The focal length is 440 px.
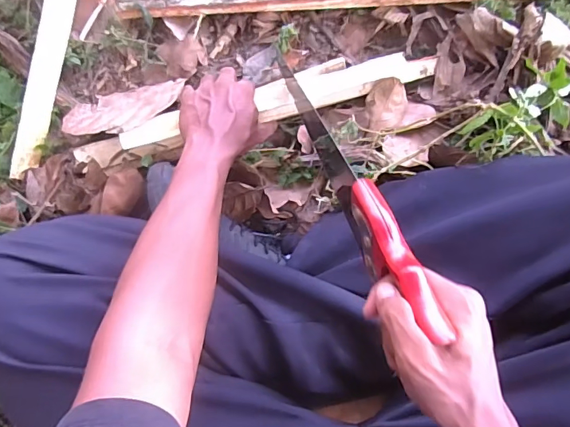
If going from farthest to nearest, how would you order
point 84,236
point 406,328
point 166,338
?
point 84,236, point 166,338, point 406,328

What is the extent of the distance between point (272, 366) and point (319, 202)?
0.214 metres

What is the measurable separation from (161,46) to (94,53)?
0.290ft

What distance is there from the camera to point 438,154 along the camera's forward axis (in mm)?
540

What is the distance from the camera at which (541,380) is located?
38.2 cm

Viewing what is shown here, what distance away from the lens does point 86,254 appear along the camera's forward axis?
1.243ft

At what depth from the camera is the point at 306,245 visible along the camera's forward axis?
516 mm

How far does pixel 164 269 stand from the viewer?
326 millimetres

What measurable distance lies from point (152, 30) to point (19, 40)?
16.7 centimetres

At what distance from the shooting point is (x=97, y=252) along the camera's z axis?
386 mm

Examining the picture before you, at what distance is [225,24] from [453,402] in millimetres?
530

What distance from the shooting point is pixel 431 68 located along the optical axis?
572 mm

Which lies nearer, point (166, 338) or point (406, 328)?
point (406, 328)

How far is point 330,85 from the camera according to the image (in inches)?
22.14

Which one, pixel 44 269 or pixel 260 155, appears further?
pixel 260 155

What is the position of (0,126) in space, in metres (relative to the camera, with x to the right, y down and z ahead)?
(-0.363, -0.111, 0.558)

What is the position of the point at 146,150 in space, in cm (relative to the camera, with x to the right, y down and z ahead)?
(-16.7, -7.7, 53.2)

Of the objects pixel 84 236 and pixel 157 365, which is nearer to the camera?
pixel 157 365

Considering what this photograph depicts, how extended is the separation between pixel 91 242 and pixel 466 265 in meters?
0.345

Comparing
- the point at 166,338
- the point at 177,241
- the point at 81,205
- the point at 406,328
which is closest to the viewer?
the point at 406,328

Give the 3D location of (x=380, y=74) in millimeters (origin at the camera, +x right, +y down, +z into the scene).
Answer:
(120, -177, 559)

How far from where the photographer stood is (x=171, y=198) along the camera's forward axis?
0.391 metres

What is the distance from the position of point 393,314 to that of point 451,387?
53mm
